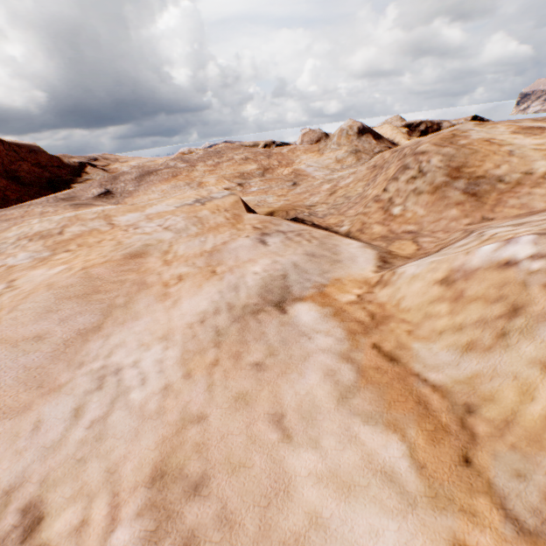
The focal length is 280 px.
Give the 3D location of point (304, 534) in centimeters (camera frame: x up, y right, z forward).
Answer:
(-150, 18, 162)

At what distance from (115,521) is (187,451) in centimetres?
52

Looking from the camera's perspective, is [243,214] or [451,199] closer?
[451,199]

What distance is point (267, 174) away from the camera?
733 inches

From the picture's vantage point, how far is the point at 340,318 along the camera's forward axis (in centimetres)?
311

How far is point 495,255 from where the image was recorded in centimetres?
274

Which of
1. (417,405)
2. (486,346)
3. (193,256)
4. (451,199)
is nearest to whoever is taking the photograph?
(417,405)

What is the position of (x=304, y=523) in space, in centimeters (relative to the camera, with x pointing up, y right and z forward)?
(-147, 19, 166)

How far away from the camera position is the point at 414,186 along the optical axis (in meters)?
5.91

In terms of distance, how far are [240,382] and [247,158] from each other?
71.1ft

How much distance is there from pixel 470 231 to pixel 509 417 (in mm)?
3007

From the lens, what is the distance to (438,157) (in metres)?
5.86

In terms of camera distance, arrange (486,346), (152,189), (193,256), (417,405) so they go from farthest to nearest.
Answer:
(152,189) > (193,256) > (486,346) > (417,405)

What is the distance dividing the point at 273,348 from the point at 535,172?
556 cm

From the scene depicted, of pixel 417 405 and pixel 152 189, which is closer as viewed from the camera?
pixel 417 405

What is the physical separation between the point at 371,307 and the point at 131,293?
3.26 meters

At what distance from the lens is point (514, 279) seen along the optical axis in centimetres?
245

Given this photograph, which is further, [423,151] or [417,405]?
[423,151]

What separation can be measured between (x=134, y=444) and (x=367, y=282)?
3111 millimetres

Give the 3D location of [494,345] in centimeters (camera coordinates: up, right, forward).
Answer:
(-57, 175, 223)

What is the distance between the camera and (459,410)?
1.97 meters

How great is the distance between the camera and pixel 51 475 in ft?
6.61

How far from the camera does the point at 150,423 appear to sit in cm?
226
